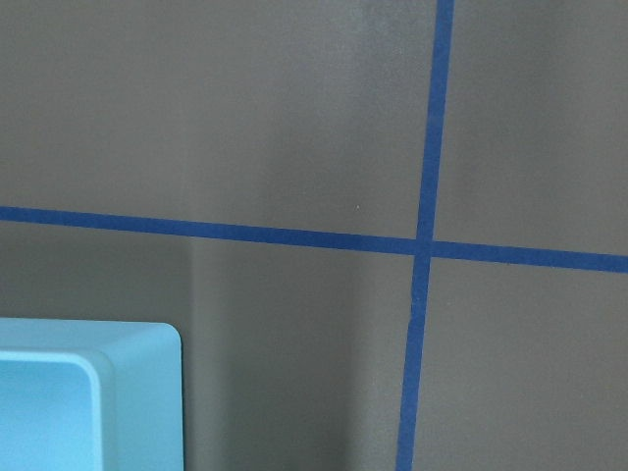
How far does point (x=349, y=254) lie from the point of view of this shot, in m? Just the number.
0.286
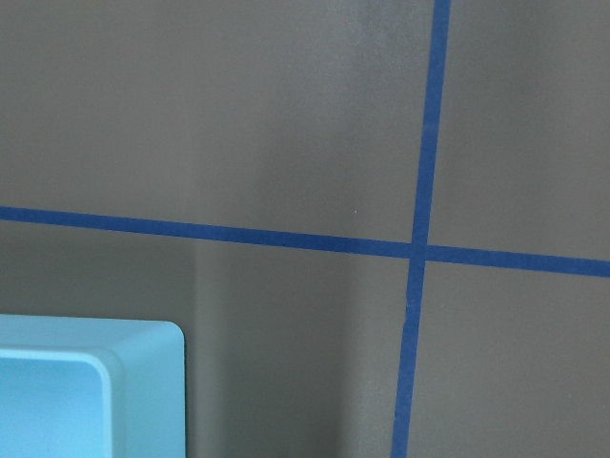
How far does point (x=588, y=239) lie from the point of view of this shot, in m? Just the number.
0.268
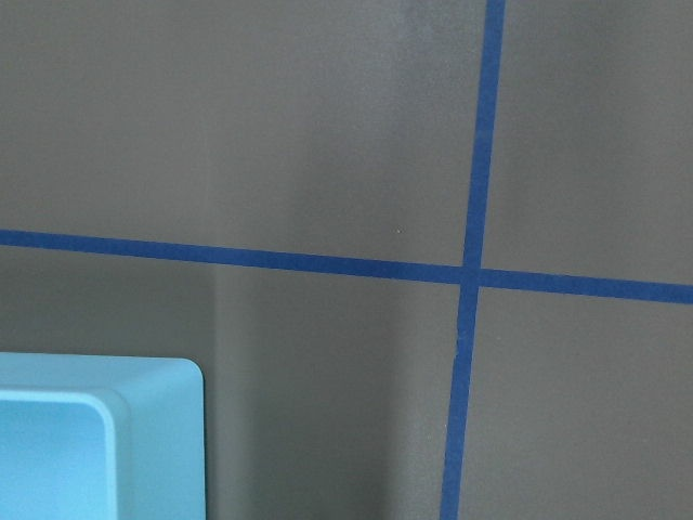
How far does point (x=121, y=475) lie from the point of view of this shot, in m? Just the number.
0.205
